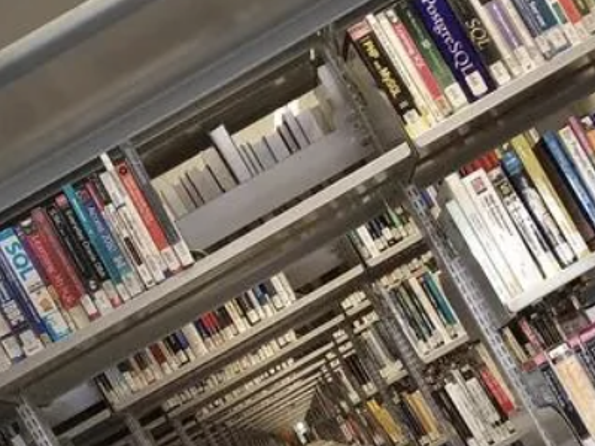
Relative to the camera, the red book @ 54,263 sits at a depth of three hundred eighteen centimetres.
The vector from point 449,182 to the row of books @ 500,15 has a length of thirty-six centimetres.
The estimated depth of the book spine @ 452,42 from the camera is three hundred twenty-two centimetres.
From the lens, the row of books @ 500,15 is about three hundred twenty-two centimetres away.
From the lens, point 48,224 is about three hundred nineteen centimetres away.
